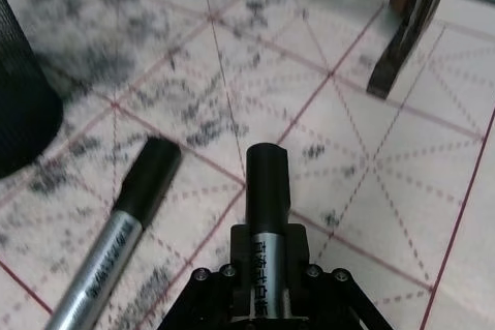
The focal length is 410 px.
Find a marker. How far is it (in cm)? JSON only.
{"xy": [146, 182], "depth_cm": 20.1}
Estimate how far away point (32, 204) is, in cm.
21.0
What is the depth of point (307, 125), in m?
0.244
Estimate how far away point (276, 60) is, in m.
0.281
